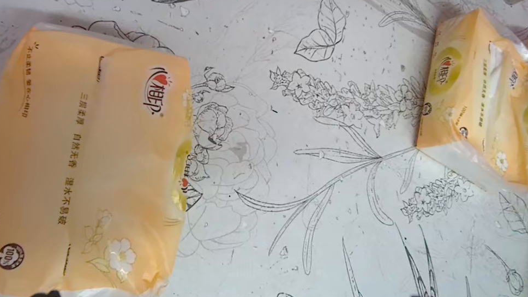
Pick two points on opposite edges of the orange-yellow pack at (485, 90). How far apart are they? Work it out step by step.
True span ≈ 13.8 cm
Opposite edges: (471, 180), (496, 24)
Apparent span = sqrt((496 - 471)^2 + (180 - 24)^2) = 158 px
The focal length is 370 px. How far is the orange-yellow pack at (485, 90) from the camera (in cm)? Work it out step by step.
Depth = focal length * true span / apparent span = 370 * 13.8 / 158 = 32.3 cm
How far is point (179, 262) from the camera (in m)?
0.237
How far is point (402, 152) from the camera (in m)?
0.318
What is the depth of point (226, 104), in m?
0.270
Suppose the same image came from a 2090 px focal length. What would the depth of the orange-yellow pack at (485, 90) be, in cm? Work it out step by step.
Depth = focal length * true span / apparent span = 2090 * 13.8 / 158 = 182.5 cm
